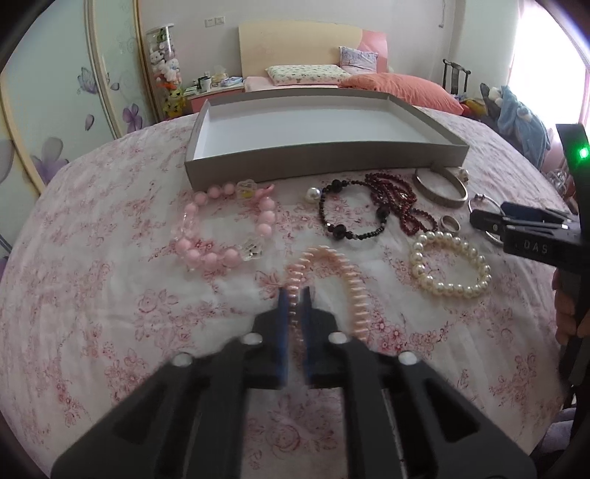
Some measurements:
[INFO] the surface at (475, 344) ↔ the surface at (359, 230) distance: 12.2 cm
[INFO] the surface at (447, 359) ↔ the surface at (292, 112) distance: 35.4 cm
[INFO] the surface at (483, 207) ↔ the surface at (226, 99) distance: 38.4 cm
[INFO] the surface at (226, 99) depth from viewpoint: 29.4 cm
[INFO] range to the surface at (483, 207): 18.9 cm
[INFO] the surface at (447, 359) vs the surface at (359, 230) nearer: the surface at (447, 359)
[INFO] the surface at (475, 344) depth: 10.3 cm
